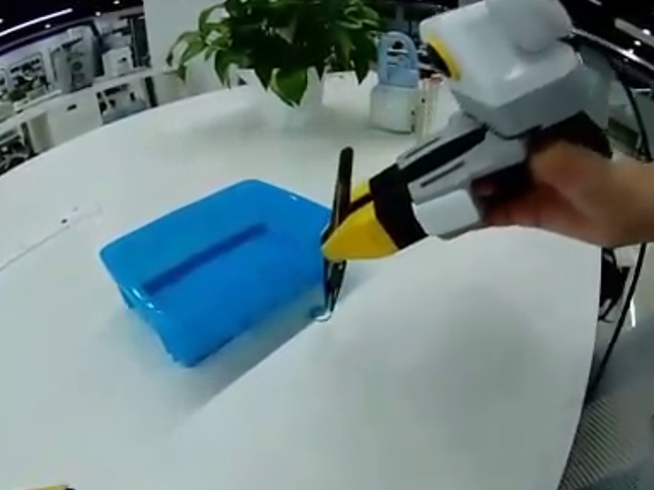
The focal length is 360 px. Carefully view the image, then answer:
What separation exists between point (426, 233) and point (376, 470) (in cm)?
13.6

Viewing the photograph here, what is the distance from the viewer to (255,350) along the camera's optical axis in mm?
244

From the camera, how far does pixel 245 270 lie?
310 millimetres

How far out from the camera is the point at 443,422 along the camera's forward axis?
0.204 m

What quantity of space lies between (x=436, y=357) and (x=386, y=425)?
0.229ft

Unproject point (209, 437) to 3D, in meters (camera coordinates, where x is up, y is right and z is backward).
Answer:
(-0.115, -0.070, -0.185)

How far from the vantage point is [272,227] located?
36.5cm

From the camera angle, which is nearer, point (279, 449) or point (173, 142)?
point (279, 449)

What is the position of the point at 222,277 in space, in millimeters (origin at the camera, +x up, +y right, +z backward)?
(-27, -90, -301)

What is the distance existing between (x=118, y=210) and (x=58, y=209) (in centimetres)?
13.2

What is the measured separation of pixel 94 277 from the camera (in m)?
0.303

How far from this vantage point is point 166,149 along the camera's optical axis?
596 mm

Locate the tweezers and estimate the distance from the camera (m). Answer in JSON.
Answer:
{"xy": [344, 183], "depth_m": 0.214}

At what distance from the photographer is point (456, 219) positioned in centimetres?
17.7

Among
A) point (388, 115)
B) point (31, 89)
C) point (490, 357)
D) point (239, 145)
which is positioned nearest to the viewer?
point (490, 357)

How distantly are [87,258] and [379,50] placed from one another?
1.955ft

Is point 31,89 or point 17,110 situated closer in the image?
point 17,110

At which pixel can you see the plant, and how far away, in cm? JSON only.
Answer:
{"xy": [287, 31], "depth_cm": 48.7}

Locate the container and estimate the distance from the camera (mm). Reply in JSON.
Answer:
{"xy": [210, 279], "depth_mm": 298}

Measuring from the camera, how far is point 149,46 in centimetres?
231.4
